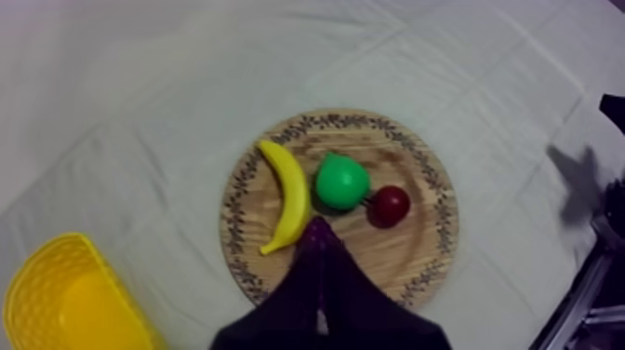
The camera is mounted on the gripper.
- ok so pixel (x=94, y=286) and pixel (x=524, y=42), which one is further away from the camera in this shot
- pixel (x=524, y=42)
- What is the distance between the camera and pixel (x=246, y=93)? No need to be exact.
- 57 cm
- Estimate the camera's range to pixel (x=472, y=140). No need to be exact.
- 53 cm
- please estimate depth for pixel (x=116, y=92)
No need to be exact.
- 55 cm
- Estimate depth: pixel (x=218, y=237). No need to be exact.
- 48 cm
- What's the distance from my viewpoint to pixel (x=136, y=269)? No need to be exact.
- 46 cm
- What's the 3D distance pixel (x=116, y=92) to pixel (x=246, y=93)? No need to be exact.
- 23 cm
